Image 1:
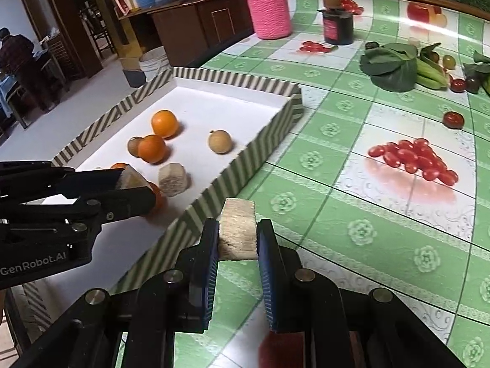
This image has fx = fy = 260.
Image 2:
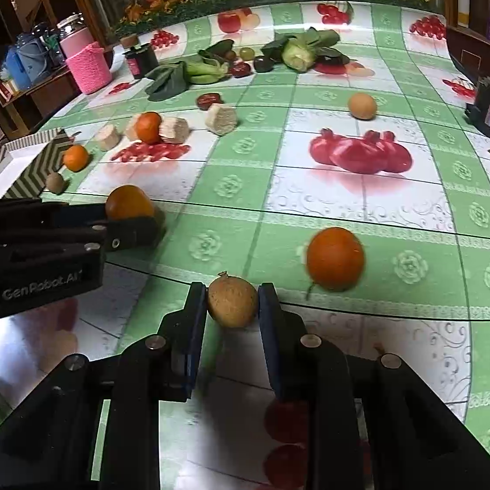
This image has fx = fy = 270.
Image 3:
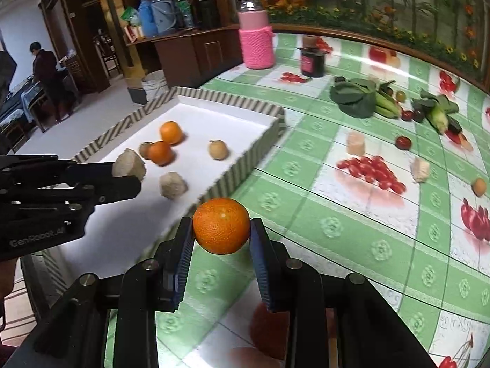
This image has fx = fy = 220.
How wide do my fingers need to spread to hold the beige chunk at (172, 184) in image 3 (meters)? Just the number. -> 0.030
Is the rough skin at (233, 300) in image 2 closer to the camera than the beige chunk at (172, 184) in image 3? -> yes
